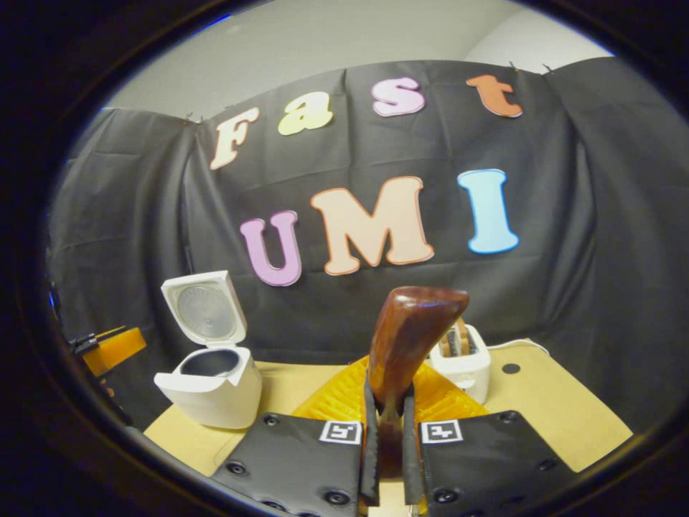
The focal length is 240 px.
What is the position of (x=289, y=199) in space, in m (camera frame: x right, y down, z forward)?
(-0.204, -0.238, 0.791)

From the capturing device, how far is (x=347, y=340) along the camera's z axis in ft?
2.641

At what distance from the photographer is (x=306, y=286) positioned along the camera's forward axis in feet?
2.674

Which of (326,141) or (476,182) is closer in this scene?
(476,182)

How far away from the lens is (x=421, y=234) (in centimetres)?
69.0

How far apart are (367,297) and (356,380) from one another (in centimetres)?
66.5

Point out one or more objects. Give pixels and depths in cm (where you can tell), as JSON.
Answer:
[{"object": "rice cooker", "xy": [212, 391]}, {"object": "toaster", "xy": [465, 367], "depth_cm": 35.2}, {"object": "wooden spoon", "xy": [408, 337], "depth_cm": 7.6}]

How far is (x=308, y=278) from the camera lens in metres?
0.809

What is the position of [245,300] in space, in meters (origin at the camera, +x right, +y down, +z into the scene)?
(-0.423, 0.193, 0.896)

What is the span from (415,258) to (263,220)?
569mm

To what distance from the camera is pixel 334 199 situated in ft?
2.452

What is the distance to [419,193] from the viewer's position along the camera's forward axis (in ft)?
2.235

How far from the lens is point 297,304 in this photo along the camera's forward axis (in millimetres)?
834

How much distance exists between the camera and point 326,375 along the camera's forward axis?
25.47 inches

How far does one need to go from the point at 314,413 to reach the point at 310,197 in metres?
0.767

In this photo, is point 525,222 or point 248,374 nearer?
point 248,374

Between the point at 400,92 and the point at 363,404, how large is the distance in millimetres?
1024

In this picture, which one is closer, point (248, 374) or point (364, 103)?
point (248, 374)
